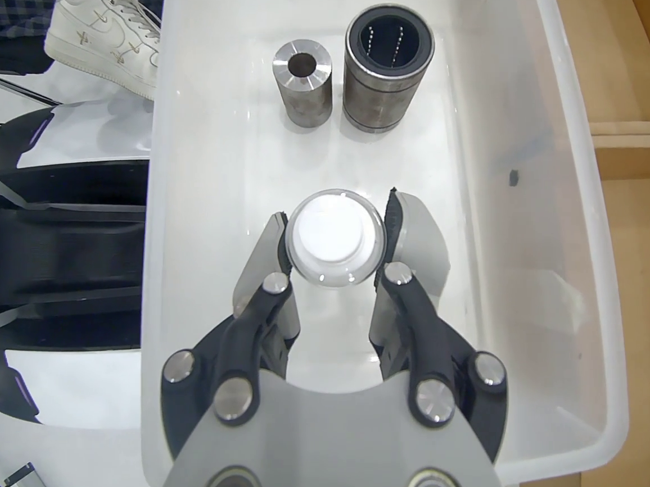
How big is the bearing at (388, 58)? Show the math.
Physical span ≈ 7.9 cm
Endpoints: (386, 130), (391, 4)
Span in the image = √((391 - 386)² + (130 - 4)²) = 126 px
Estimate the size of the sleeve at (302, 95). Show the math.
Physical span ≈ 6.0 cm
Endpoints: (301, 39), (303, 127)
Span in the image = √((303 - 301)² + (127 - 39)²) = 88 px
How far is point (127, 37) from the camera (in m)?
0.32
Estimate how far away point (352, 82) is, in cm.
16.8
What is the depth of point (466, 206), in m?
0.21
